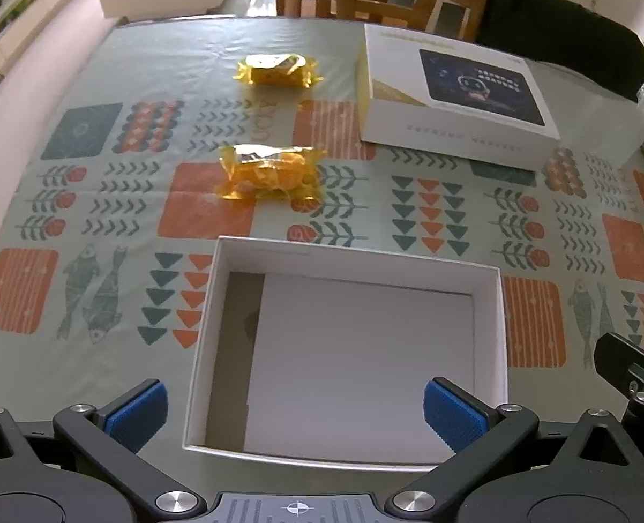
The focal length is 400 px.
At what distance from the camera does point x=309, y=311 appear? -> I'd say 37.8 centimeters.
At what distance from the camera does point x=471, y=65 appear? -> I'd say 48.4 centimeters.
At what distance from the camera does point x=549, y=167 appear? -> I'd say 51.3 centimeters.
